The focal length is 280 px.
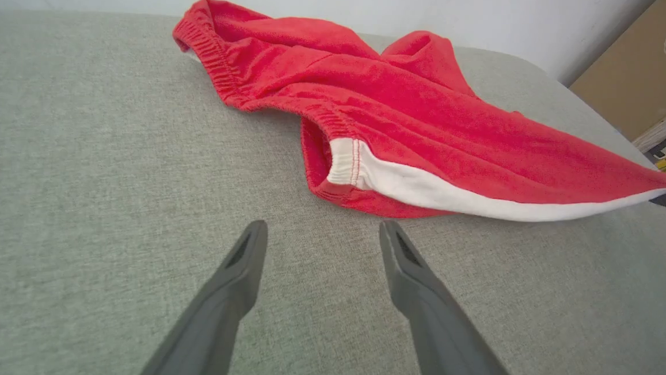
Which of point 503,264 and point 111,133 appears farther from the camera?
point 503,264

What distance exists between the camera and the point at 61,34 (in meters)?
0.231

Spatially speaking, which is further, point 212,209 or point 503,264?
point 503,264

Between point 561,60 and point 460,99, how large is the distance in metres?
0.939

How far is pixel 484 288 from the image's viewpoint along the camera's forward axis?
0.594 feet

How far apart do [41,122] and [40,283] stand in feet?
0.349

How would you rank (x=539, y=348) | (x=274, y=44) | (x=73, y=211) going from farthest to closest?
(x=274, y=44) > (x=539, y=348) > (x=73, y=211)

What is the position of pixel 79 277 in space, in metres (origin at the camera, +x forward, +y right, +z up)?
(0.116, -0.110, -0.039)

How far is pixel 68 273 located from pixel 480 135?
0.268m

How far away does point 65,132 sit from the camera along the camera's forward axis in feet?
0.529

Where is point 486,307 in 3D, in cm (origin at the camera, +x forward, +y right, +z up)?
(17.2, 9.9, -7.7)

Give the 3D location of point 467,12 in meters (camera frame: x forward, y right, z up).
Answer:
(0.615, 0.288, 0.376)

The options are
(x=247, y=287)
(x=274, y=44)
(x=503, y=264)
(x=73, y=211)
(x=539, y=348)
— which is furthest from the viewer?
(x=274, y=44)

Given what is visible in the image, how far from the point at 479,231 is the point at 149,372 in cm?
21.8

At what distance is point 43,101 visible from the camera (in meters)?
0.175

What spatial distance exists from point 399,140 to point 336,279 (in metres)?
0.104

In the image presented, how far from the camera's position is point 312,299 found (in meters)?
0.145

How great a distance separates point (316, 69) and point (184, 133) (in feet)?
0.330

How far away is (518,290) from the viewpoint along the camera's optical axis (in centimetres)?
18.9

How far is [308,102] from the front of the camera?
184 mm

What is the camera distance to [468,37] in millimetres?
666

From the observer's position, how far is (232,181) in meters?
0.173

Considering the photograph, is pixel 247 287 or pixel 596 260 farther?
pixel 596 260
